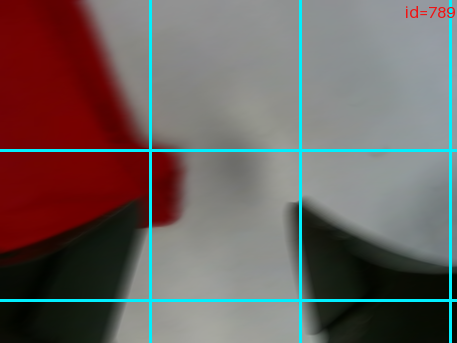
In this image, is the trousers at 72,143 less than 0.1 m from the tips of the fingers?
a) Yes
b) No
b
